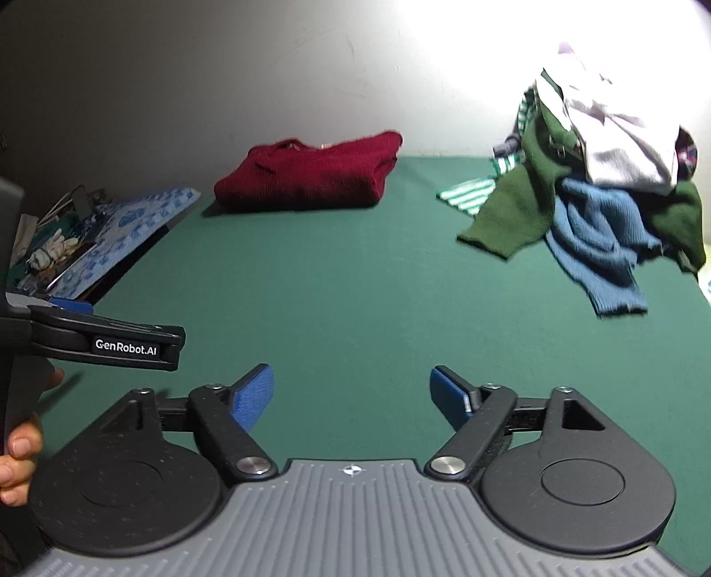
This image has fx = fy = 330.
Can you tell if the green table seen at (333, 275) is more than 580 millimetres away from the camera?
No.
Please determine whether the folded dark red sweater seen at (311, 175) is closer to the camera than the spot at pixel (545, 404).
No.
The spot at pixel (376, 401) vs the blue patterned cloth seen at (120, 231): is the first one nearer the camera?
Yes.
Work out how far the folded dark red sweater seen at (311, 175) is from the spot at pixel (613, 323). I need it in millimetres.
406 millimetres.
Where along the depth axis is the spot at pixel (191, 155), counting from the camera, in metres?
0.71 metres.
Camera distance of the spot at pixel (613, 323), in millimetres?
229 millimetres.
